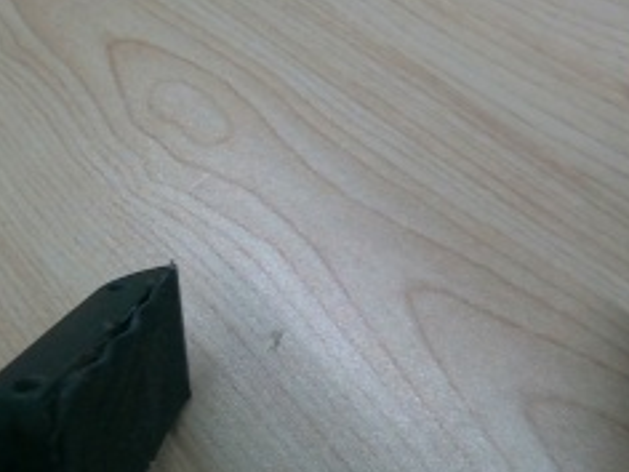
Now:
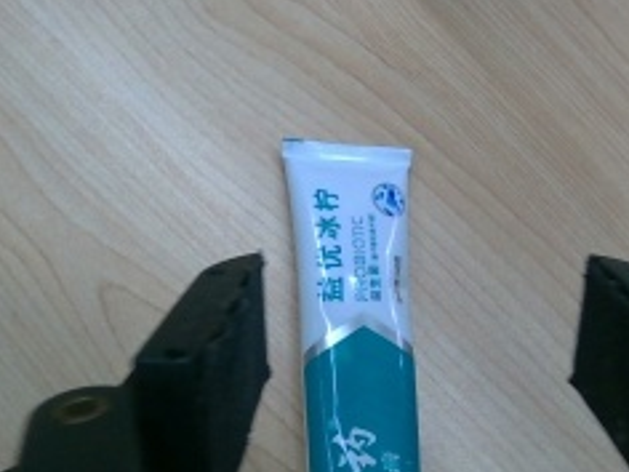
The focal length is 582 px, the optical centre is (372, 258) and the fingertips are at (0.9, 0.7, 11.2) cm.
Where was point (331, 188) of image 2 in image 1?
out of view
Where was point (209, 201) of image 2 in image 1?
[551, 159]
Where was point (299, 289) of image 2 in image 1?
out of view
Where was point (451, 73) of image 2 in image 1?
out of view
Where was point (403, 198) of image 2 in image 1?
out of view
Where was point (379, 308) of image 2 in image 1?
out of view
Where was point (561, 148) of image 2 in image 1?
out of view
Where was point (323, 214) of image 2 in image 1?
out of view
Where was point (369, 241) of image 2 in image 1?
out of view
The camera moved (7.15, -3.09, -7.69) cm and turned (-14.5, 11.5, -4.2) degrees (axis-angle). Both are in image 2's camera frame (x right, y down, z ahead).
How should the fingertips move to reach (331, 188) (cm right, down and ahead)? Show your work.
Match in image 1: out of view, so can't triangulate
Estimated depth ≈ 19.3 cm
Right of the camera = (x − centre x) × depth / focal length = (331 − 372) × 19.3 / 582 = -1.4 cm
Down from the camera = (y − centre y) × depth / focal length = (188 − 258) × 19.3 / 582 = -2.3 cm
Offset = (right, down, depth) − fingertips = (-1.4, -2.3, 19.3) − (0.9, 0.7, 11.2) = (-2.3, -3.0, 8.1) cm
Between the fingers? no
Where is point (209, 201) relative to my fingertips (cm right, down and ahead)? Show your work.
Match in image 1: (551, 159)
Lens distortion: small
Without the rotation = (551, 159) rotated by (14.5, -11.5, 4.2) degrees = (449, 15)
Parallax in x = 449 − 209 = 240 px
Pixels from centre = 449 − 372 = 77 px
Depth = (focal length × move right − pixels from centre × move ahead) / parallax = (582 × 7.15 − 77 × (-7.69)) / 240 = (4161.3 − (-592.13)) / 240 = 4753.43 / 240 = 19.8 cm
Right of the camera = (x − centre x) × depth / focal length = (209 − 372) × 19.8 / 582 = -5.5 cm
Down from the camera = (y − centre y) × depth / focal length = (201 − 258) × 19.8 / 582 = -1.9 cm
Offset = (right, down, depth) − fingertips = (-5.5, -1.9, 19.8) − (0.9, 0.7, 11.2) = (-6.4, -2.6, 8.6) cm
Between the fingers? no
